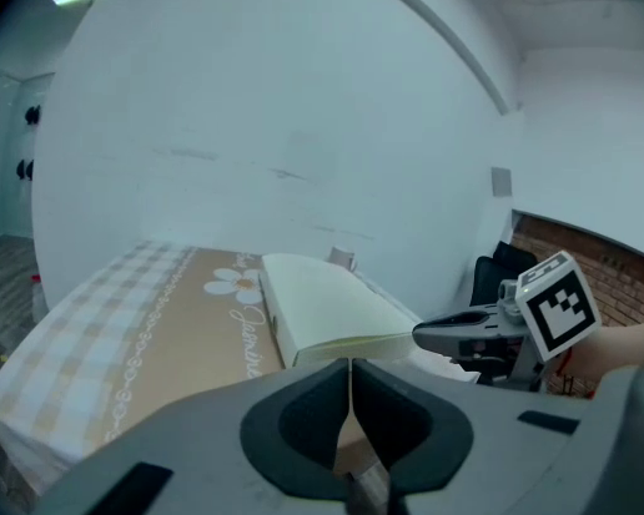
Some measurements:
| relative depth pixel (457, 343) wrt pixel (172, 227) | -15 in |
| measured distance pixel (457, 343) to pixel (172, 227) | 29 in |
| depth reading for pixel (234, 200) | 22 in |
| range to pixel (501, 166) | 35 in |
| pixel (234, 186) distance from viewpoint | 22 in |
